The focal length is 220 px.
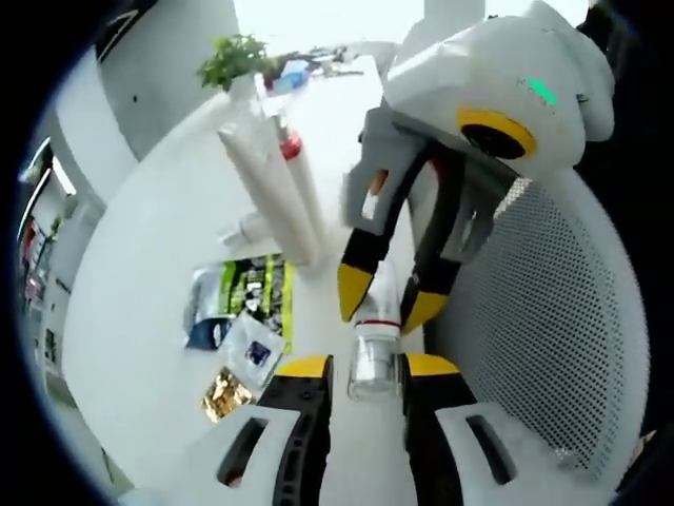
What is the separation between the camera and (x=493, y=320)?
0.521ft

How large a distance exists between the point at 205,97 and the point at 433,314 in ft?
8.360

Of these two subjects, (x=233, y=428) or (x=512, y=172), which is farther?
(x=512, y=172)

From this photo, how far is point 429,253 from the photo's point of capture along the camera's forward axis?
0.127m

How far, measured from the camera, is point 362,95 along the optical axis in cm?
54.6

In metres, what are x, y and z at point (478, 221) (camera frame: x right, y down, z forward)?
(0.066, -0.021, 0.110)

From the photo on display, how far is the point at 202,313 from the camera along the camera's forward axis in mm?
219

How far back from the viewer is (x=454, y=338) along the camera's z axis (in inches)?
7.51

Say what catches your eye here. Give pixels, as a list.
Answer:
- table (147,263)

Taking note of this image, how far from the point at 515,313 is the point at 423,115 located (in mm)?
157

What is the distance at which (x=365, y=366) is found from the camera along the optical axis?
10.4 cm

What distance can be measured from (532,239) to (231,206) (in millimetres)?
397

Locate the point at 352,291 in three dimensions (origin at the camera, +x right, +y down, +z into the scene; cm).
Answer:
(-0.4, 1.9, 13.2)

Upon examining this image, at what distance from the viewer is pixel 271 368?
189 mm

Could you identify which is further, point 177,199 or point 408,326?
point 177,199

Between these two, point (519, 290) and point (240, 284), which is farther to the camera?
point (240, 284)

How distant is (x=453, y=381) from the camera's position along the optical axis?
2.88 inches

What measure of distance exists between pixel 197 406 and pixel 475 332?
1.001ft
